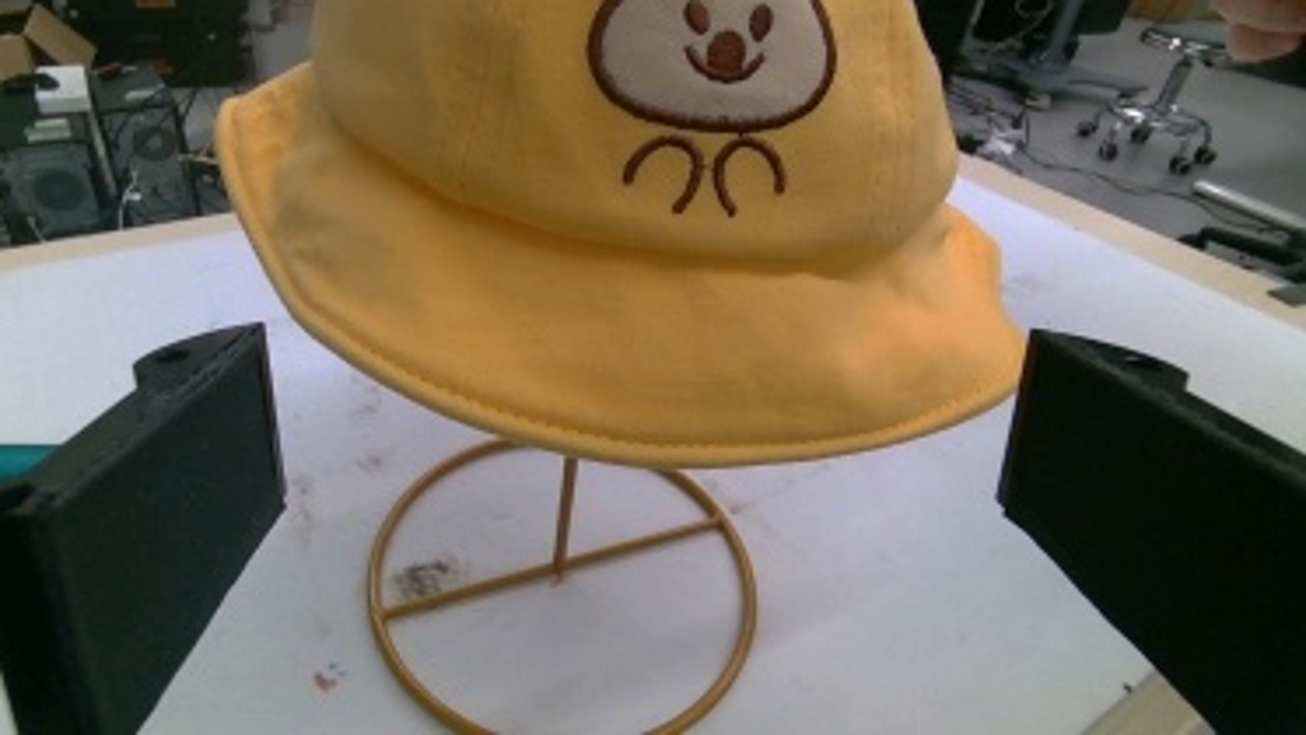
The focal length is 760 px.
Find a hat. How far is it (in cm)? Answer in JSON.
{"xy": [593, 166], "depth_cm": 14.2}
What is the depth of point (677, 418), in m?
0.143
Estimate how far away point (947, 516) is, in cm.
36.2
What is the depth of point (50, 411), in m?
0.383
